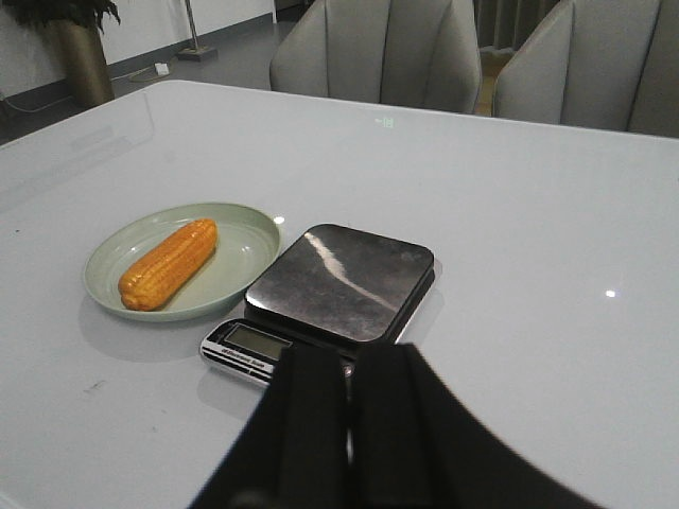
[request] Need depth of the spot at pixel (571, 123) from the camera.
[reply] around 106.6 centimeters
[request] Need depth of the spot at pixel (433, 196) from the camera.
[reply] around 66.1 centimeters
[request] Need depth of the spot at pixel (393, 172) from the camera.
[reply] around 72.5 centimeters
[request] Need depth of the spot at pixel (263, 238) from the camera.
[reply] around 58.0 centimeters
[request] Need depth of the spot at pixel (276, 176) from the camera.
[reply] around 73.7 centimeters
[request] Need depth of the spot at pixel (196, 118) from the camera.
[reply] around 95.4 centimeters
